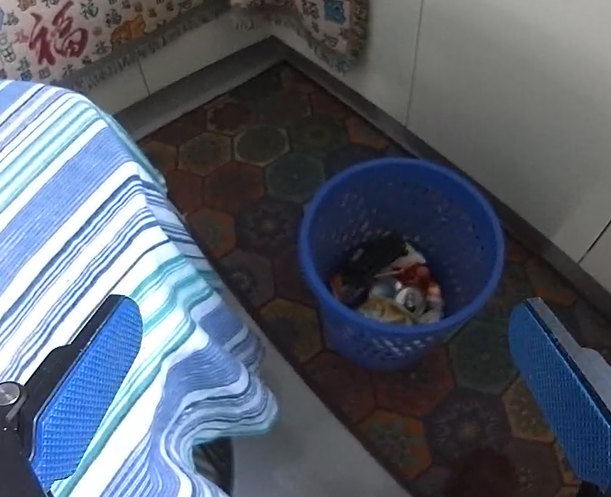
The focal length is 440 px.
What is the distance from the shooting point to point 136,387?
0.823ft

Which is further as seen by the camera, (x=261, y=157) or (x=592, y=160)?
(x=261, y=157)

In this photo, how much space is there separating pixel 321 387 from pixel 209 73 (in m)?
0.749

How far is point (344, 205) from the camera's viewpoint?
23.44 inches

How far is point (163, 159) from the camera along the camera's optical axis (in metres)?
0.920

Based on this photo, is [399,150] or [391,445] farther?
[399,150]

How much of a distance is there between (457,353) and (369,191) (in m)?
0.290

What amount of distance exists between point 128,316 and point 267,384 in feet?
1.857

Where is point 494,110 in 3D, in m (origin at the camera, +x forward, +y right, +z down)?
(0.584, 0.282, -0.198)

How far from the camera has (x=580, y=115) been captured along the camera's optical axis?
457mm

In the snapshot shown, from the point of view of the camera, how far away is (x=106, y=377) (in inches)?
3.69

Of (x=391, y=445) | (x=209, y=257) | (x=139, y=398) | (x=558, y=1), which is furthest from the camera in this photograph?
(x=209, y=257)

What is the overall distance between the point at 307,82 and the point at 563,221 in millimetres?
693

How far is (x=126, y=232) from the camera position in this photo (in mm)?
289

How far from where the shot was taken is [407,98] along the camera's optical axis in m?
0.740

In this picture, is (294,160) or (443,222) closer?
(443,222)

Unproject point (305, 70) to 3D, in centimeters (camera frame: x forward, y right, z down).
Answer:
(98.9, -0.1, -42.6)

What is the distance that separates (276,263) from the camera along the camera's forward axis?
76.6 cm

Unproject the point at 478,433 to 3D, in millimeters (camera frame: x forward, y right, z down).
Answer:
(572, 247, 282)

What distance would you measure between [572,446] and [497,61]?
58.0 centimetres

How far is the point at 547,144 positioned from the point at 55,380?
2.043ft

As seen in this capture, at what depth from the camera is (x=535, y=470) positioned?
520mm

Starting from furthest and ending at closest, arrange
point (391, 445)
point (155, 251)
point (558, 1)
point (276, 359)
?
point (276, 359) > point (391, 445) > point (558, 1) > point (155, 251)
